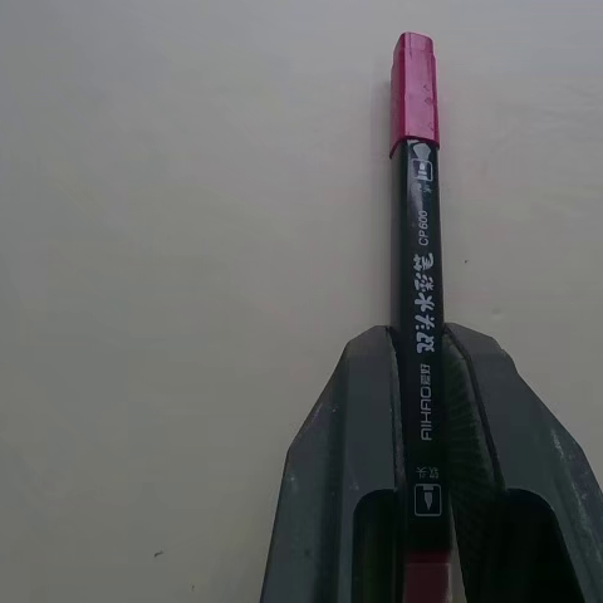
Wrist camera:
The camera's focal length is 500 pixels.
[request] Let's figure out how wide the red cap is.
[reply] 0.4 inches.
[request] If you stretched a string from the marker straight to the red cap, how long would it be?
[reply] 2.0 inches.
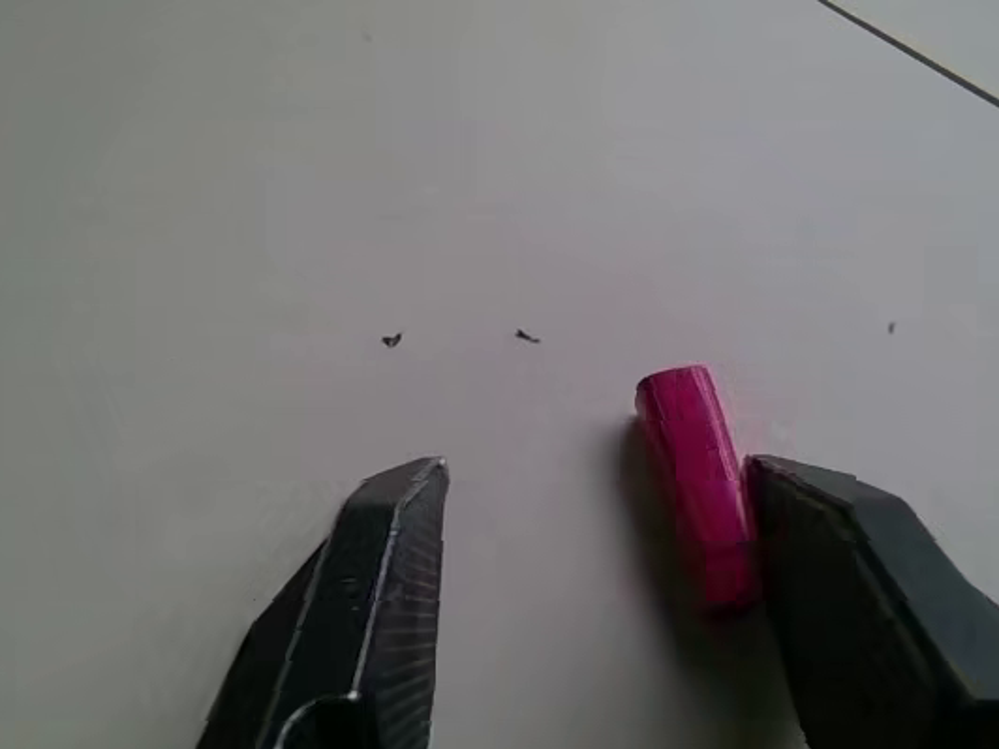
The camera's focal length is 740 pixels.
[request] Let's figure out how wide the tiny red plastic cap is.
[reply] 0.4 inches.
